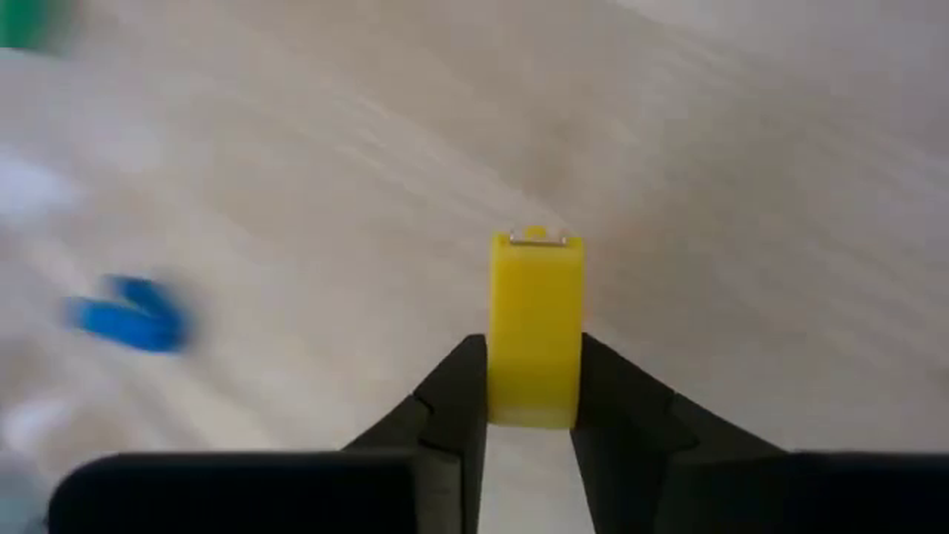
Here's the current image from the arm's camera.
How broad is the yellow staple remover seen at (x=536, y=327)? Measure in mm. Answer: 17 millimeters.
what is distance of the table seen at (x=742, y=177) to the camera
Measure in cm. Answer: 10.5 centimeters.
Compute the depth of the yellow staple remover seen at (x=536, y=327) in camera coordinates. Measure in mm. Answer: 89 millimeters.
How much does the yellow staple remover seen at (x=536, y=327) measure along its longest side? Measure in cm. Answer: 3.8 centimeters.
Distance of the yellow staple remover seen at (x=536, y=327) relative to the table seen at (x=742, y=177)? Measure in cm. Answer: 5.9 centimeters.
